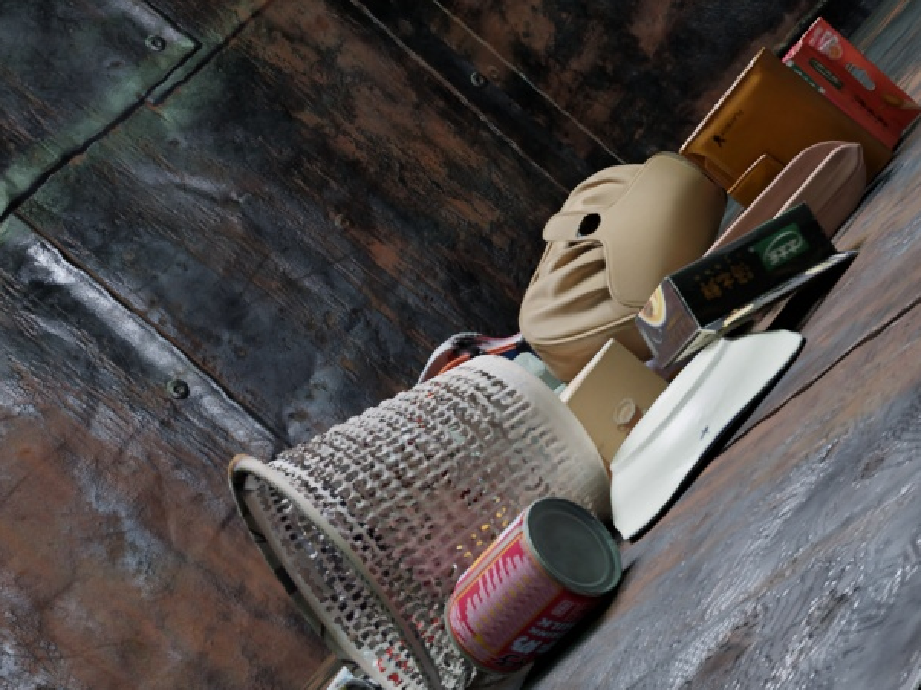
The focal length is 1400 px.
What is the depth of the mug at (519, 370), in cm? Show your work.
Edge pixels: (448, 362), (554, 493)
True size: about 14.1 cm
Size in pixels = sqrt((554 - 448)^2 + (493 - 362)^2) = 169 px
Depth = focal length * true size / size in pixels = 1400 * 14.1 / 169 = 116.8 cm
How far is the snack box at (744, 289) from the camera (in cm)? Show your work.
Edge pixels: (645, 342), (821, 225)
True size: about 14.2 cm
Size in pixels = sqrt((821 - 645)^2 + (342 - 225)^2) = 211 px
Depth = focal length * true size / size in pixels = 1400 * 14.2 / 211 = 94.2 cm
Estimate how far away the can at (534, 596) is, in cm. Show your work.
Edge pixels: (462, 652), (603, 522)
True size: about 10.9 cm
Size in pixels = sqrt((603 - 462)^2 + (652 - 522)^2) = 192 px
Depth = focal length * true size / size in pixels = 1400 * 10.9 / 192 = 79.5 cm
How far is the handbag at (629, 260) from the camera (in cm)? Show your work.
Edge pixels: (686, 157), (553, 373)
True size: about 20.5 cm
Size in pixels = sqrt((686 - 553)^2 + (373 - 157)^2) = 254 px
Depth = focal length * true size / size in pixels = 1400 * 20.5 / 254 = 113.0 cm
